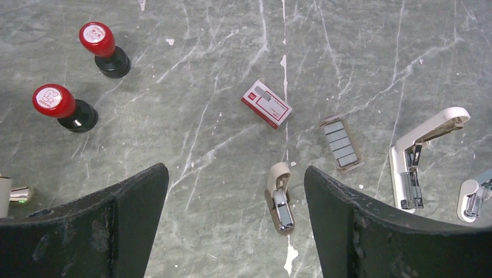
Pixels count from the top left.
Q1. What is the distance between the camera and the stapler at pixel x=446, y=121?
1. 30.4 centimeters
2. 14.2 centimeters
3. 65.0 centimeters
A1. 1

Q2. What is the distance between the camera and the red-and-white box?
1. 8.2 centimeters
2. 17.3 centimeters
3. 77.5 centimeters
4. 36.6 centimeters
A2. 4

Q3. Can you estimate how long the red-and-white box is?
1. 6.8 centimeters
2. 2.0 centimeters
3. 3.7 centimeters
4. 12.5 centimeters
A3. 1

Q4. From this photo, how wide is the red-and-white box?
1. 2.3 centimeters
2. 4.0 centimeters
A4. 2

